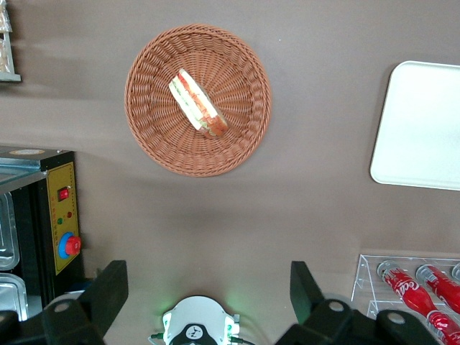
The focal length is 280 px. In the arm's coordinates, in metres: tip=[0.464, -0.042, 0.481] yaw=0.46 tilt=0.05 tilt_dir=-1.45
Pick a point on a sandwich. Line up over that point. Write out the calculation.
Sandwich: pixel (199, 104)
Going straight down, the gripper lands at: (228, 155)
Offset right in the image ≈ -0.050 m
Offset up in the image ≈ 0.105 m
Image right, in the arm's axes = (cos(yaw), sin(yaw)) = (cos(0.46), sin(0.46)) = (0.896, 0.444)
Image up, in the arm's axes = (-sin(yaw), cos(yaw)) = (-0.444, 0.896)
Move = offset right × image right + offset up × image up = -0.050 × (0.896, 0.444) + 0.105 × (-0.444, 0.896) = (-0.091, 0.072) m
Target = tip + move = (0.464, -0.042) + (-0.091, 0.072) = (0.373, 0.030) m
Length of the move = √((-0.091)² + 0.072²) = 0.116 m
Lined up to begin with (within 0.02 m)? 0.116 ≥ 0.02, so no
